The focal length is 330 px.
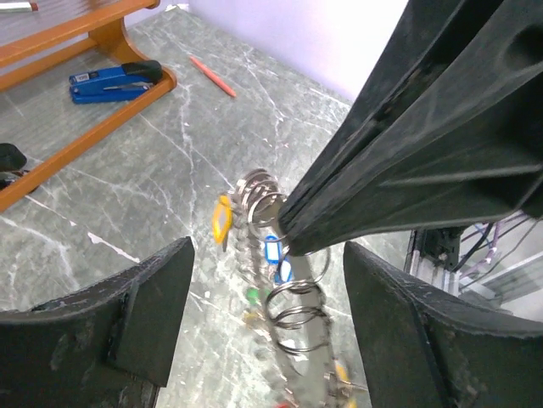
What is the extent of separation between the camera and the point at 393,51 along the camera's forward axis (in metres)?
0.09

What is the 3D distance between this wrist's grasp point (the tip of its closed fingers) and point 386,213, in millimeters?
56

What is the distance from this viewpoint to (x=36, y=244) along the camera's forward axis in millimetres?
407

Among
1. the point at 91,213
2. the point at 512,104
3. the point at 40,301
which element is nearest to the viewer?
the point at 512,104

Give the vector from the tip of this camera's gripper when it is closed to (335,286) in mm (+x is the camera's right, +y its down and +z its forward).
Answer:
(95, 100, 342)

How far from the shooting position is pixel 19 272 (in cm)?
38.4

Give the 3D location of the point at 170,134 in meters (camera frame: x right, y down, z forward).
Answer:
(-0.173, -0.123, 0.572)

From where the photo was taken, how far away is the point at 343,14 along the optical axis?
728 mm

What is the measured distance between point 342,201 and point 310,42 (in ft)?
2.64

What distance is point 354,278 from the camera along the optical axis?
10.1 cm

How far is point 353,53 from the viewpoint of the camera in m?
0.78

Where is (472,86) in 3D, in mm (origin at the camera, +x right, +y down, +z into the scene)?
(47, -28, 76)

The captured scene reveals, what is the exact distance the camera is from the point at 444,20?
0.08m

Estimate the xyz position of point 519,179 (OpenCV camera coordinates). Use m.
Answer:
(0.081, -0.009, 0.107)

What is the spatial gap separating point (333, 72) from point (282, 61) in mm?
137

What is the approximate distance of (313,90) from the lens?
780 mm

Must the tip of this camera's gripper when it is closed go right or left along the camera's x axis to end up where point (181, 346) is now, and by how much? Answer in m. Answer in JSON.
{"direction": "left", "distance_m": 0.030}

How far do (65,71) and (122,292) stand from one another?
64.7 cm

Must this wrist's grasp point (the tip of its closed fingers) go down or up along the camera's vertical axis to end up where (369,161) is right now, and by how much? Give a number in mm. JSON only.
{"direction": "up", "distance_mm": 31}

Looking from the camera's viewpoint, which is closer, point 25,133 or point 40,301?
point 40,301

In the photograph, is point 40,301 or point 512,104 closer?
point 512,104

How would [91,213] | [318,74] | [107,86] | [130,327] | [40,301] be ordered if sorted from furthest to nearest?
[318,74] → [107,86] → [91,213] → [40,301] → [130,327]

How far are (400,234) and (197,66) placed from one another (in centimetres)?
53.3

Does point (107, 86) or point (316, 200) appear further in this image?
point (107, 86)

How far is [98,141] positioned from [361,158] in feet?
1.72

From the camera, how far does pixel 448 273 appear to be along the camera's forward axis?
0.57 m

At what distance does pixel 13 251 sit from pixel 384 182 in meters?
0.46
